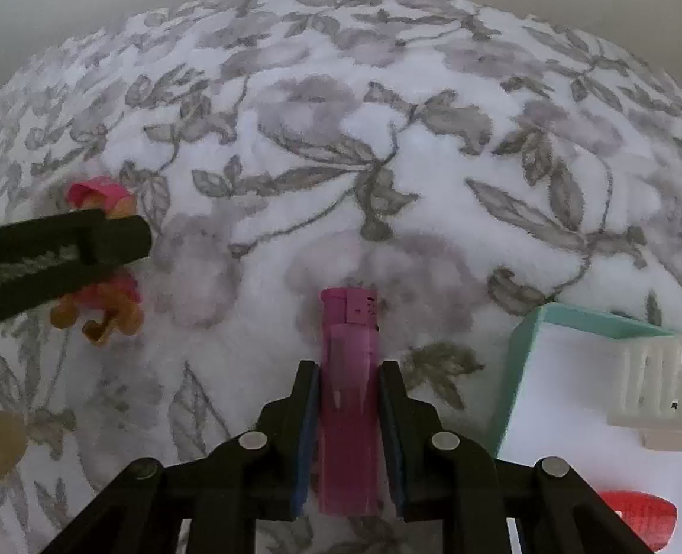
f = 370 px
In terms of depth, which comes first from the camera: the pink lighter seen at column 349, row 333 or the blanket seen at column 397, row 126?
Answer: I'd say the pink lighter.
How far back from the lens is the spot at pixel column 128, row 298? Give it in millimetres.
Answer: Around 129mm.
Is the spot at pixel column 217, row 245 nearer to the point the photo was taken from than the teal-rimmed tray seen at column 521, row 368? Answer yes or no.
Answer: No
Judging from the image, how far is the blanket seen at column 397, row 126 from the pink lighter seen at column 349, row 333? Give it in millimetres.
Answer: Around 108mm.
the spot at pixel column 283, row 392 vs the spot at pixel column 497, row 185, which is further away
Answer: the spot at pixel column 497, row 185
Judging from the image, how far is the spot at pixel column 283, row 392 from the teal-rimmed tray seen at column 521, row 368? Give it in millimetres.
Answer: Around 83mm.
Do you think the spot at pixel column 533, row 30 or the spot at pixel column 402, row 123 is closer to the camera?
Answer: the spot at pixel column 402, row 123
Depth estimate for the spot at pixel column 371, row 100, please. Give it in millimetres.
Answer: Around 187mm.
